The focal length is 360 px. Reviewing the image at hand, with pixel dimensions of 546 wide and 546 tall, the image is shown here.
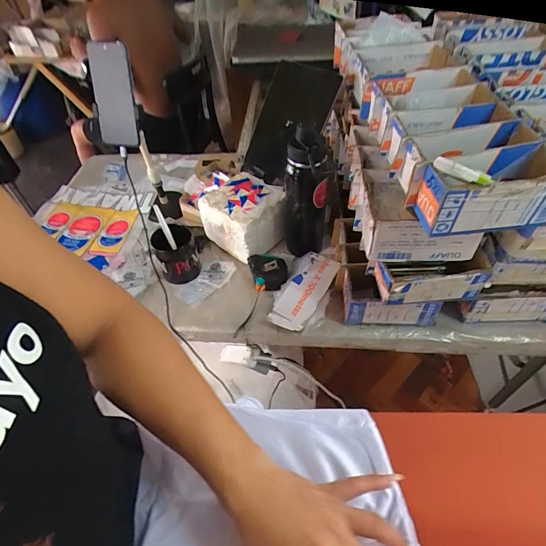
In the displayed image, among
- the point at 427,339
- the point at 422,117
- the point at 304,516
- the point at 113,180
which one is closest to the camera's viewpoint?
the point at 304,516

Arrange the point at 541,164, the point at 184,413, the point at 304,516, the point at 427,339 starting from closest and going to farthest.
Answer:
1. the point at 304,516
2. the point at 184,413
3. the point at 541,164
4. the point at 427,339

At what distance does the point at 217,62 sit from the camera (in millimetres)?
2276

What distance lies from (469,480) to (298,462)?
0.562 ft

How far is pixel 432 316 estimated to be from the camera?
0.629 m

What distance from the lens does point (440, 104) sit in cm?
52.4

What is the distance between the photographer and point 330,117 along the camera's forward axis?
87.6 centimetres

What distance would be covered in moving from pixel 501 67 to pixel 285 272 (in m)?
0.519

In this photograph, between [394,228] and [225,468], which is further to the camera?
[394,228]

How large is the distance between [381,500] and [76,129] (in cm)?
211.2

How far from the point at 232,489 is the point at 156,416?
94mm

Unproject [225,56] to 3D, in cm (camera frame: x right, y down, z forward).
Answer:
(-29.8, -135.5, 224.8)

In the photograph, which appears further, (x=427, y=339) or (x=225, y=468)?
(x=427, y=339)

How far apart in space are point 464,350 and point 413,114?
409 millimetres

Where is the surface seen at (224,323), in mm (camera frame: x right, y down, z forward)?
(-93, 96, 686)

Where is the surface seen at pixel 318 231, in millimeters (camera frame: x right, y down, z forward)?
(104, -95, 817)

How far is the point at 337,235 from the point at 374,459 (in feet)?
1.638

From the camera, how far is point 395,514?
348 mm

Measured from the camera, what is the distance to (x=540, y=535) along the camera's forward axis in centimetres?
32.7

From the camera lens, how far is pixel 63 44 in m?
1.562

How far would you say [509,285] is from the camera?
23.83 inches

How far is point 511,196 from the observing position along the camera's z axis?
405 mm

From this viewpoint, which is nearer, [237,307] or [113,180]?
[237,307]
